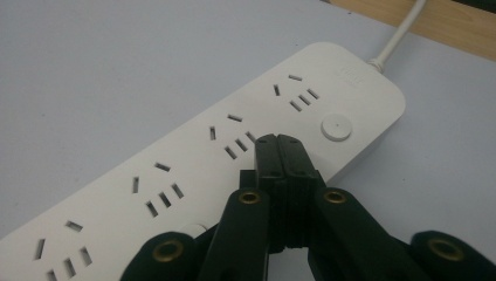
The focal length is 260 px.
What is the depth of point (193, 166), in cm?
11.7
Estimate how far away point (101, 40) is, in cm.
20.4
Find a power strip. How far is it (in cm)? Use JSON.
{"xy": [192, 163], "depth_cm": 11.8}
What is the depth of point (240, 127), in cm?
12.7
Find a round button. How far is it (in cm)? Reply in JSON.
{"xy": [336, 127], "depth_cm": 12.4}
